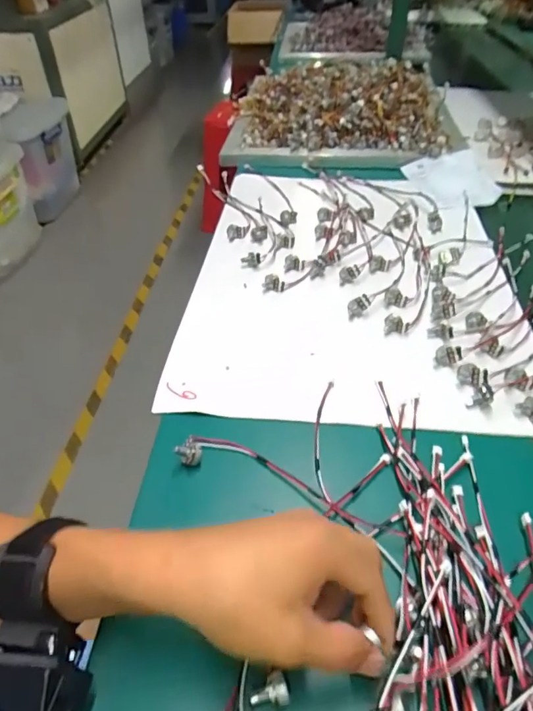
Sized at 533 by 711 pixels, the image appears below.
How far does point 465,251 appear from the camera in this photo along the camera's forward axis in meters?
0.571

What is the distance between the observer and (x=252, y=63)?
2.101 metres

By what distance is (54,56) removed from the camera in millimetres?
2039

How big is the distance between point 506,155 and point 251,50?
5.484 feet

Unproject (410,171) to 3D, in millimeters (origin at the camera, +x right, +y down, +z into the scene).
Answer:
(228, -292, 751)

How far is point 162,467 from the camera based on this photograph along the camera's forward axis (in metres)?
0.371

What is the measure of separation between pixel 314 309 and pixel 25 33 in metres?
2.182

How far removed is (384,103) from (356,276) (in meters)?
0.450

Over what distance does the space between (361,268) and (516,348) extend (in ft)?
0.597

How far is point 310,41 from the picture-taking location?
4.311ft

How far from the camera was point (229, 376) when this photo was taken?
1.468 ft

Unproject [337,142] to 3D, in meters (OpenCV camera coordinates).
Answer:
(0.118, -0.355, 0.791)

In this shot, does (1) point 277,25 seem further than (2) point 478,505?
Yes

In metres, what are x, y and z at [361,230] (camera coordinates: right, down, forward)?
(0.123, -0.161, 0.611)

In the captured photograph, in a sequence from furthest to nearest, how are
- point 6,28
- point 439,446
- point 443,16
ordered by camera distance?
point 6,28, point 443,16, point 439,446

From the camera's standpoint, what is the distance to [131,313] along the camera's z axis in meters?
1.662

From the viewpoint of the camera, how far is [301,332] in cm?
48.7

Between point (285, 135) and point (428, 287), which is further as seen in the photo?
point (285, 135)

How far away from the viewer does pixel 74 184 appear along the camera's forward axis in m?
2.103

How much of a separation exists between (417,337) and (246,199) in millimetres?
368

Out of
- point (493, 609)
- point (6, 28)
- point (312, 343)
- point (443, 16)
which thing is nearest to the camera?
point (493, 609)

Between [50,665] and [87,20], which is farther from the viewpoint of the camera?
[87,20]

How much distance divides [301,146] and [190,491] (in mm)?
630
